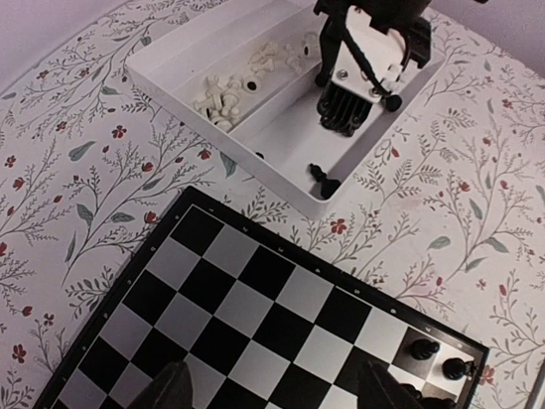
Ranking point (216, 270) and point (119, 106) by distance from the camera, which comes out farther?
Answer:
Point (119, 106)
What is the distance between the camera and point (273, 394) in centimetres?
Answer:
~20.3cm
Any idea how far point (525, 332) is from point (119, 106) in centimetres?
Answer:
~46.8cm
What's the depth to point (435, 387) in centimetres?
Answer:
~20.3cm
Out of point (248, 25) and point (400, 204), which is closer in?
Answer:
Point (400, 204)
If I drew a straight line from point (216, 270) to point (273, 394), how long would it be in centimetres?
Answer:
~9.7cm
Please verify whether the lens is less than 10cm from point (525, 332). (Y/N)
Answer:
N
